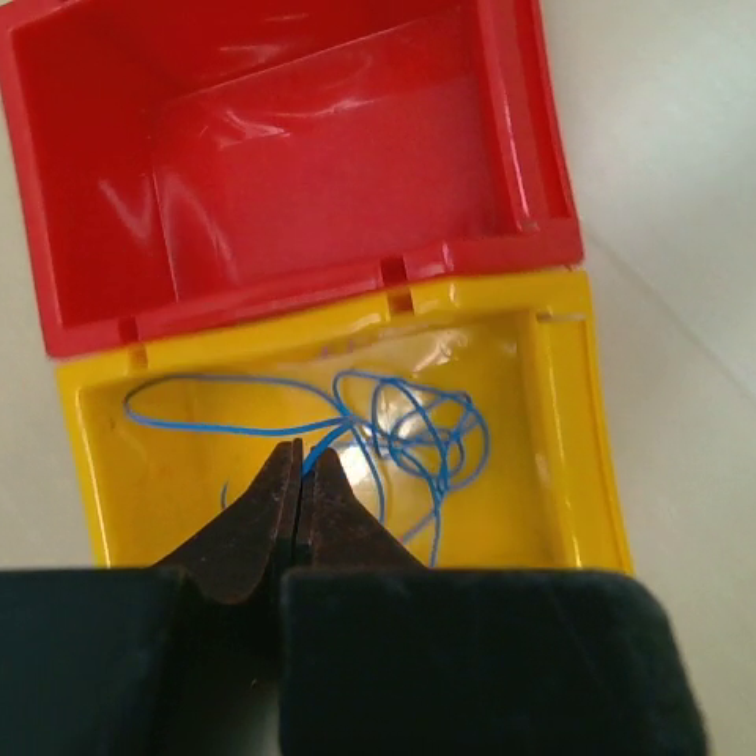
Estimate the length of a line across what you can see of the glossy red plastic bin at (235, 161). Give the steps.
Real span ≈ 17.7 cm
Opposite edges: (19, 182), (548, 86)
Span in pixels = √((548 − 19)² + (182 − 86)²) = 538 px
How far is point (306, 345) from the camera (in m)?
0.183
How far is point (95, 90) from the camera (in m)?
0.230
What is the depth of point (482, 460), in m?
0.244
